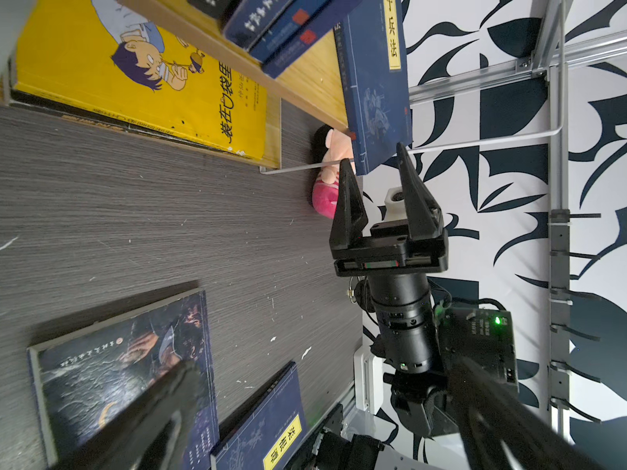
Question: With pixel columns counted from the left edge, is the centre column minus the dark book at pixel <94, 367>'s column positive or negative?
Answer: positive

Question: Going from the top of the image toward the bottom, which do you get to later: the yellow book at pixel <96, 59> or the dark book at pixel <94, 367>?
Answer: the dark book

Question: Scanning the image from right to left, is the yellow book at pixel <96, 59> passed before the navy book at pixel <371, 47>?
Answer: no

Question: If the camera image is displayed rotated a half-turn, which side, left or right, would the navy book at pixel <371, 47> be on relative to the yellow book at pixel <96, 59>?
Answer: left

